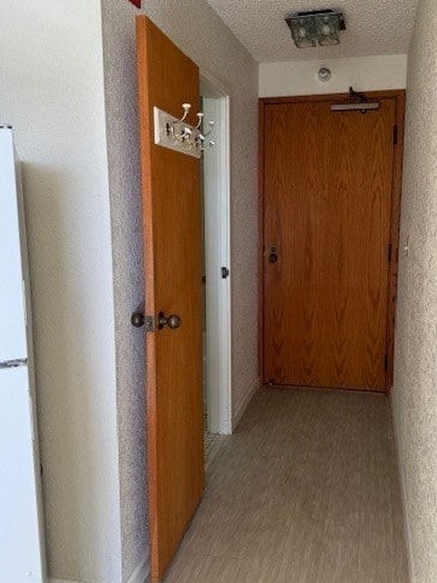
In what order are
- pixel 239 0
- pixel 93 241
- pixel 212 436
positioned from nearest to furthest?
pixel 93 241 < pixel 239 0 < pixel 212 436

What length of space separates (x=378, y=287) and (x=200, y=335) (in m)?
1.83

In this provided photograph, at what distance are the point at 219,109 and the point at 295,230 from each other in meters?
1.18

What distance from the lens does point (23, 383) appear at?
1.34 meters

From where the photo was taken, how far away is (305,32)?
2.80 meters

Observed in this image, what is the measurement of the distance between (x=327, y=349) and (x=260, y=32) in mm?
2208

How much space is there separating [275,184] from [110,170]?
2282mm

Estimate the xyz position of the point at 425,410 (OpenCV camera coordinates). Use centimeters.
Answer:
(66, 38, 162)

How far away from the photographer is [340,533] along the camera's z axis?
2.17 metres

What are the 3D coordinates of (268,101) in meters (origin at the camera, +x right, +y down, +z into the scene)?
(0.36, -1.37, 3.68)

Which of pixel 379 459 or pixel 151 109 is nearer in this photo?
pixel 151 109

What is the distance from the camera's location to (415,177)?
2328mm

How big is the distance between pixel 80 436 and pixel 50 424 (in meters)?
0.12

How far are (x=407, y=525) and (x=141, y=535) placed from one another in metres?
1.06

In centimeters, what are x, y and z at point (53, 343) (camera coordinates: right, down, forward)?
(-56, 18, 176)

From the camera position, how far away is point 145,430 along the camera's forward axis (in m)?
1.98

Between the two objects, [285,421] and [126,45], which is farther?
[285,421]

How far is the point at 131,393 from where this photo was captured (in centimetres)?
185

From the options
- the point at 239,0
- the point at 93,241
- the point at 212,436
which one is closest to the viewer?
the point at 93,241

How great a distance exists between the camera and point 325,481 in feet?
8.50

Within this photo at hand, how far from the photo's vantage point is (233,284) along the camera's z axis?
319 centimetres

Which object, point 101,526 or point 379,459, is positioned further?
point 379,459

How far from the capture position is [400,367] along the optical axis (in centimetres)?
289
